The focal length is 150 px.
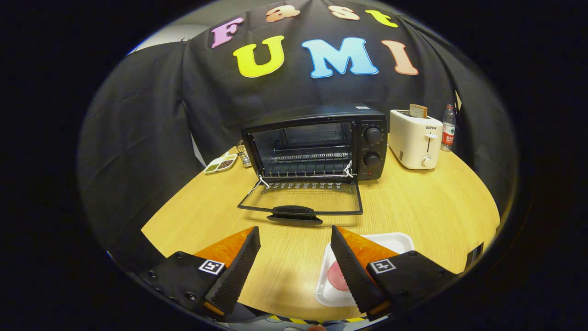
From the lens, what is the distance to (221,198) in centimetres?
40.1

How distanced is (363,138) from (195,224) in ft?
1.606

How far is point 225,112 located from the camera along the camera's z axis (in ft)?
2.675

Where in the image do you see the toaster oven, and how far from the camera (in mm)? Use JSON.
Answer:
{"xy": [317, 149], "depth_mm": 478}

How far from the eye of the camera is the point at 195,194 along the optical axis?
43.7 cm

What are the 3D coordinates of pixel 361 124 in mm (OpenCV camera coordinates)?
(133, -104, 278)

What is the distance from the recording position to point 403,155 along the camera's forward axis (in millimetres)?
378

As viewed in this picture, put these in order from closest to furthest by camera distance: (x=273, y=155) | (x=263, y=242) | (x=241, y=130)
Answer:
(x=263, y=242) → (x=241, y=130) → (x=273, y=155)

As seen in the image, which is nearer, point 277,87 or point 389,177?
point 389,177

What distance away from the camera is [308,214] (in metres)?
0.253

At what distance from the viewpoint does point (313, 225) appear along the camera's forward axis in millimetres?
276

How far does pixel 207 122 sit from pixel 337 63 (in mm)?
930

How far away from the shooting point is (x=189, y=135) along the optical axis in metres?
0.818

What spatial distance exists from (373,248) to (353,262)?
0.025 metres

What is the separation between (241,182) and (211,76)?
2.882 feet

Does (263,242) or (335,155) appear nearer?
(263,242)

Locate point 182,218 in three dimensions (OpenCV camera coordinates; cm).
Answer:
(-35.9, 18.1, 32.1)

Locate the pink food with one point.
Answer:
(334, 277)

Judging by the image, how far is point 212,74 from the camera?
0.657m
